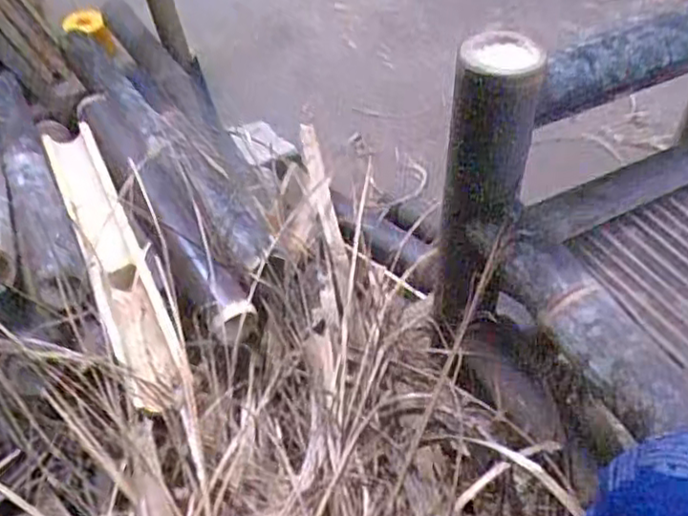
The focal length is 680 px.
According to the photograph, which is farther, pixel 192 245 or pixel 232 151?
pixel 232 151

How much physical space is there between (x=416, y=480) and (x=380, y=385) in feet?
0.399

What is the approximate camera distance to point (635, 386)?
0.576 meters

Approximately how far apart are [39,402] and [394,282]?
1.717 feet

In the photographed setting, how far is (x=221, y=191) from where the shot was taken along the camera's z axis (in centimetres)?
91.8

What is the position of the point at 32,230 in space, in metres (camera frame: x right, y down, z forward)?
(-0.356, -0.031, 0.780)

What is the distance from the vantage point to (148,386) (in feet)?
2.442

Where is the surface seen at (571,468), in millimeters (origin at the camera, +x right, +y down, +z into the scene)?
(242, 224, 724)

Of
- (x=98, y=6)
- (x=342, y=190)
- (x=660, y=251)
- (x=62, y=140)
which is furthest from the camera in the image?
(x=98, y=6)

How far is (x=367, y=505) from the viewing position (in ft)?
2.411

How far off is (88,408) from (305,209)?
1.281ft

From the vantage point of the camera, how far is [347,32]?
1387mm

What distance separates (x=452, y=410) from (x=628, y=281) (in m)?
0.257

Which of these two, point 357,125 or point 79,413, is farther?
point 357,125

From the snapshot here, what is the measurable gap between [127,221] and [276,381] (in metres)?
0.290

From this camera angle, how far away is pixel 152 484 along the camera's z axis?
690mm

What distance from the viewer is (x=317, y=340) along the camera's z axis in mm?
869

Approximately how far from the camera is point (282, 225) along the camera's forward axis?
937 mm

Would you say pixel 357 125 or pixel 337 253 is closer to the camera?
pixel 337 253

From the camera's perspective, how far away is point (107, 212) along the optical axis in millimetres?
891

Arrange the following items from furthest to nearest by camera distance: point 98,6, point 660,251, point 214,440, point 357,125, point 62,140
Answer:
point 357,125, point 98,6, point 62,140, point 214,440, point 660,251

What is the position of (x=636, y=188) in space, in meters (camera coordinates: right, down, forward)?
(0.310, -0.073, 0.721)

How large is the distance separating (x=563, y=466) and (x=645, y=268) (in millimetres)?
230
